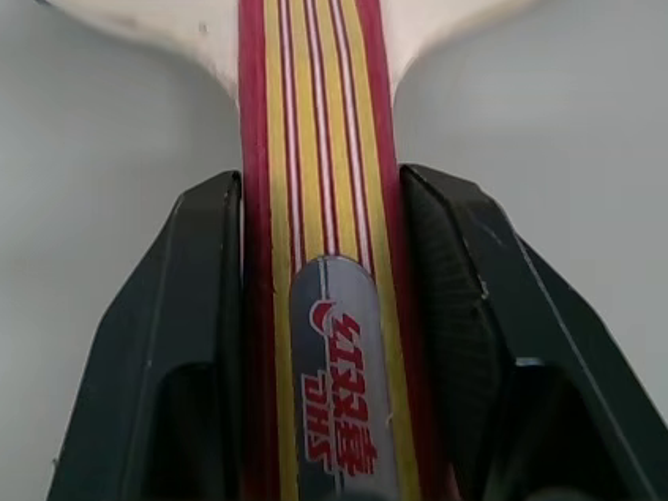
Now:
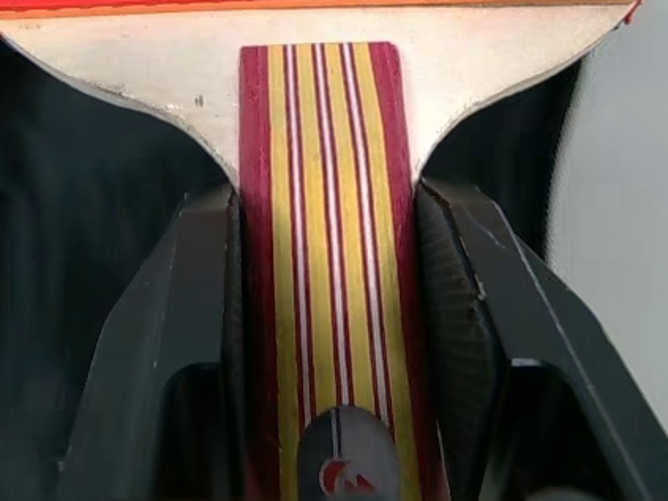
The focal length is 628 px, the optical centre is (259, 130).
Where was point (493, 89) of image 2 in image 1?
moved
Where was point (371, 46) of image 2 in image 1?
moved
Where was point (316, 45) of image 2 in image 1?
moved
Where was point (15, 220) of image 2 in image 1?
out of view
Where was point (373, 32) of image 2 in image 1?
moved
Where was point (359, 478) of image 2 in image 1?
moved
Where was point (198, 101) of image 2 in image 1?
moved
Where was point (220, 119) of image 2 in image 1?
moved
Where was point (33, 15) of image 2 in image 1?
moved
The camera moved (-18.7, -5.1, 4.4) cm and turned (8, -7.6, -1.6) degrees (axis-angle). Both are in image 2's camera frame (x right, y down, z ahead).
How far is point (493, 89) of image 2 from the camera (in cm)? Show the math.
In image 1: it moved, so can't triangulate
Estimated depth: about 9.8 cm
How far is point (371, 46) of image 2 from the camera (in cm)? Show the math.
In image 1: it moved, so can't triangulate
Estimated depth: about 9.9 cm
